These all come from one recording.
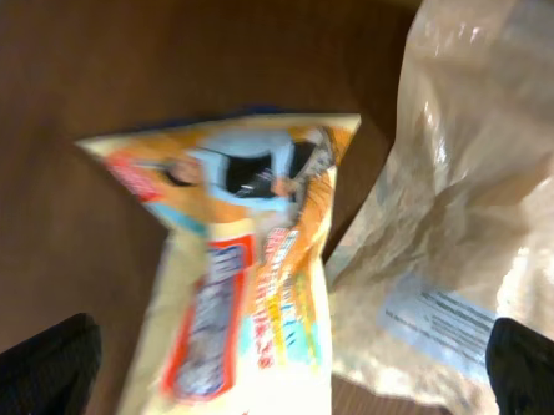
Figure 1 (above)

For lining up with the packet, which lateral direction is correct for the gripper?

right

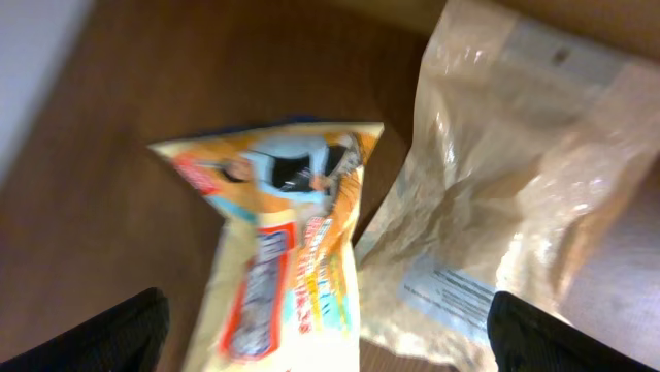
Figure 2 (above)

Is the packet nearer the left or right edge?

right

